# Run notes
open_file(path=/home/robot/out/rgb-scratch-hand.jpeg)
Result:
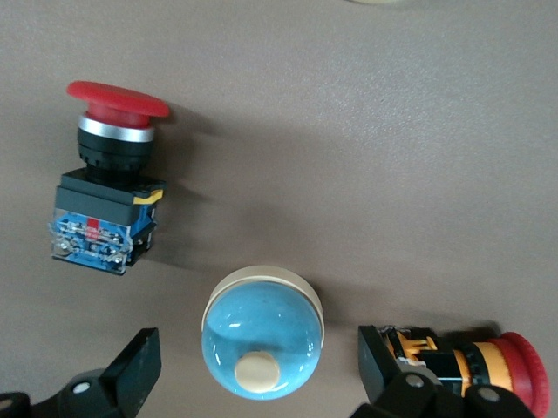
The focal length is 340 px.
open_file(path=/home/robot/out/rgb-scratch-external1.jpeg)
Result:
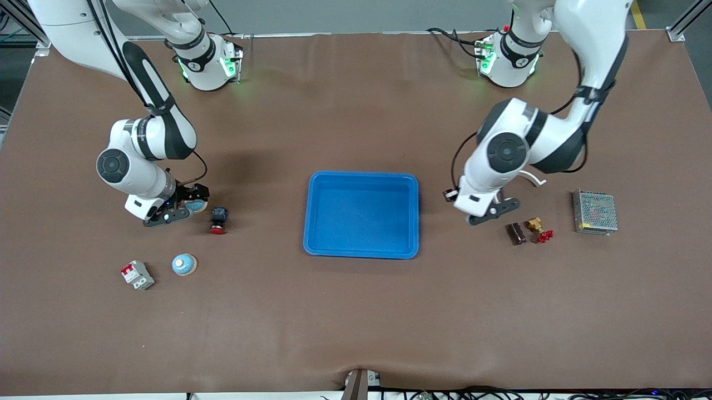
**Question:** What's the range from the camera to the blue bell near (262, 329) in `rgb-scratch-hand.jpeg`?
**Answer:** 14.9 centimeters.

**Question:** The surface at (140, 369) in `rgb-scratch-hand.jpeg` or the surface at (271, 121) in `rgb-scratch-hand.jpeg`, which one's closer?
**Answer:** The surface at (140, 369) in `rgb-scratch-hand.jpeg`.

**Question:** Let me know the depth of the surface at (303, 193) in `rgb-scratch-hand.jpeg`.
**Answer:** 16.6 centimeters.

